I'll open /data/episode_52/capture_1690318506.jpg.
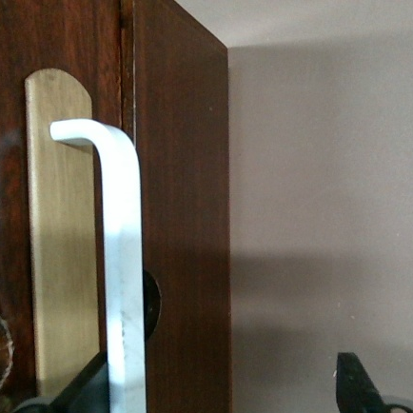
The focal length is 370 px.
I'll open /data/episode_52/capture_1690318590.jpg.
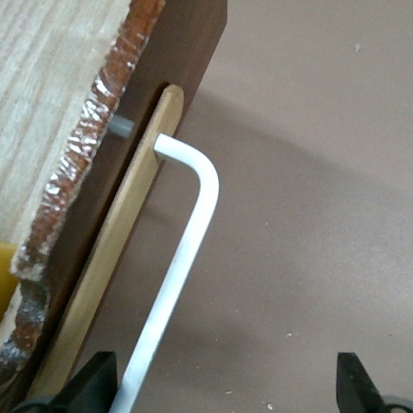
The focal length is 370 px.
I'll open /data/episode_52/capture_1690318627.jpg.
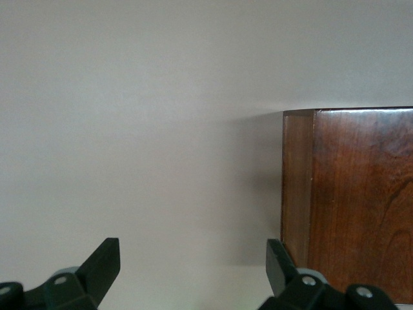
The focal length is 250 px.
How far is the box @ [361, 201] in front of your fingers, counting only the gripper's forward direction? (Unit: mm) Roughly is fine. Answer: 244 mm
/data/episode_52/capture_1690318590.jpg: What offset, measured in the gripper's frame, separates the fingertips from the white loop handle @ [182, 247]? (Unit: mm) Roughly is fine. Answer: 14 mm left, 60 mm up, 27 mm back
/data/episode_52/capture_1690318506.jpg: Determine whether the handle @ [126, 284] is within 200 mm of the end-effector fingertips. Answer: Yes
